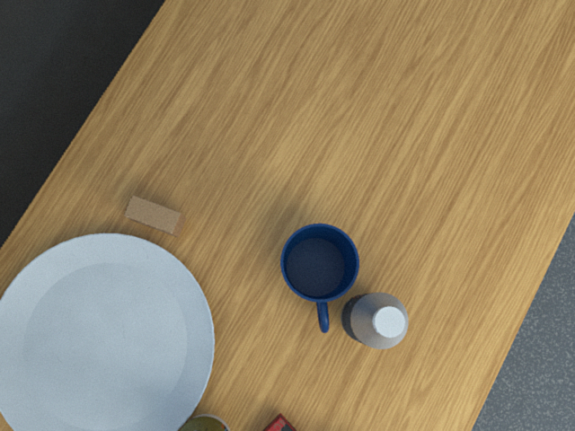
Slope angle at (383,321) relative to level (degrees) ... 0
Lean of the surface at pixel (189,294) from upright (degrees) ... 66
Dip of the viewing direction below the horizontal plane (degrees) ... 80
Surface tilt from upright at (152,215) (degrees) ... 90
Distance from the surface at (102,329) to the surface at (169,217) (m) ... 0.168
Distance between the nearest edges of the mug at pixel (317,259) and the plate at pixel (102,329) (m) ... 0.102
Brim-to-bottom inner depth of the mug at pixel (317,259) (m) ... 0.075
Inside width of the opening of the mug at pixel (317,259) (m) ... 0.086
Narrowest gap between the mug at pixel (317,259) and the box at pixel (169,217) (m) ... 0.138
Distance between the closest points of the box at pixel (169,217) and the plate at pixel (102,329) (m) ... 0.018
